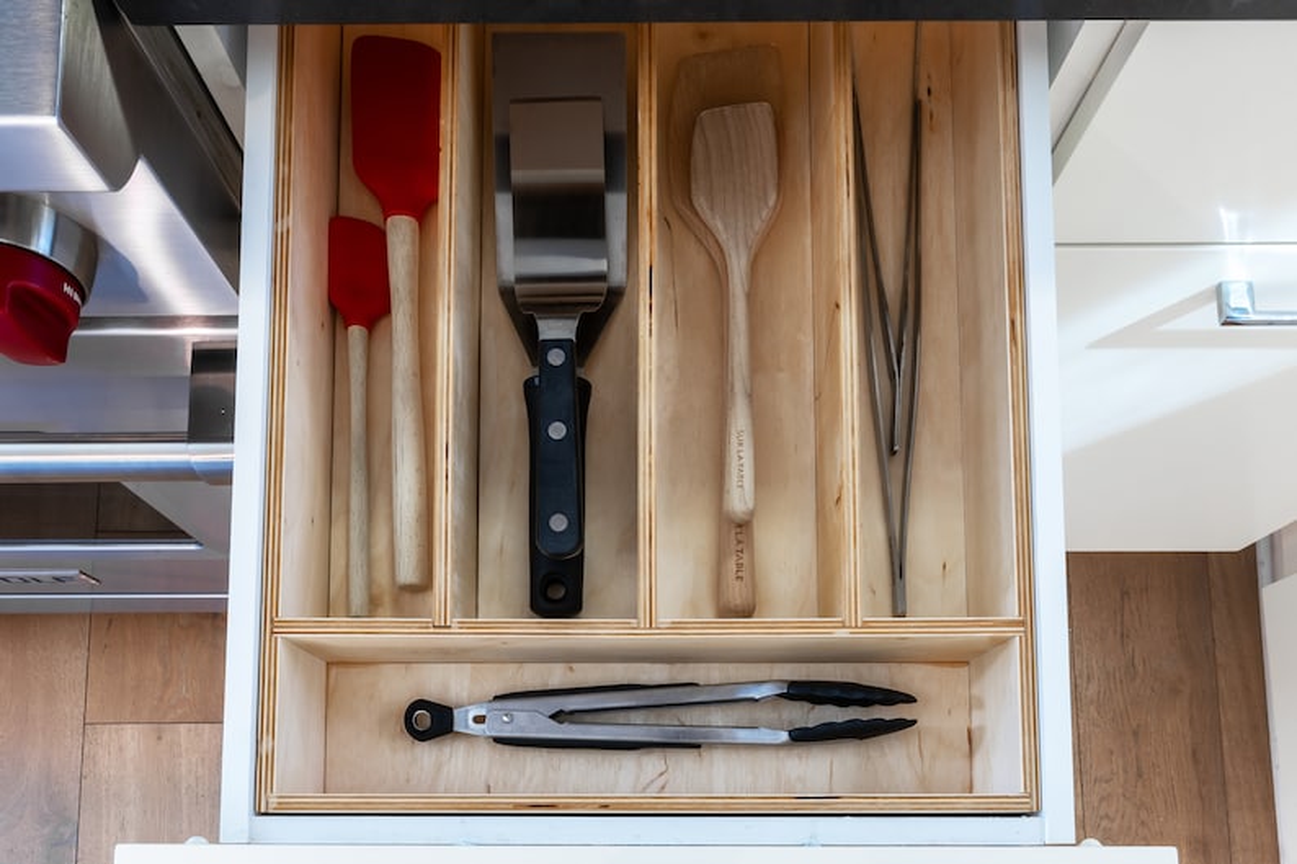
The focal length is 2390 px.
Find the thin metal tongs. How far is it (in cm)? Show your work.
Location: (891, 332)
Opposite edges: (900, 616), (915, 23)
Size in pixels = √((915 - 900)² + (616 - 23)²) = 593 px
Real size ≈ 32.4 cm
Depth = focal length · real size / size in pixels = 2390 · 32.4 / 593 = 130.6 cm
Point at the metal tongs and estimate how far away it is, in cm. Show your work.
Location: (626, 735)
Opposite edges: (405, 721), (910, 701)
Size in pixels = √((910 - 405)² + (721 - 701)²) = 505 px
Real size ≈ 26.3 cm
Depth = focal length · real size / size in pixels = 2390 · 26.3 / 505 = 124.5 cm
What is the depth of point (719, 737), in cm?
123.4
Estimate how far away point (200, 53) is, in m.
1.163
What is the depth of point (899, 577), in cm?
126.9
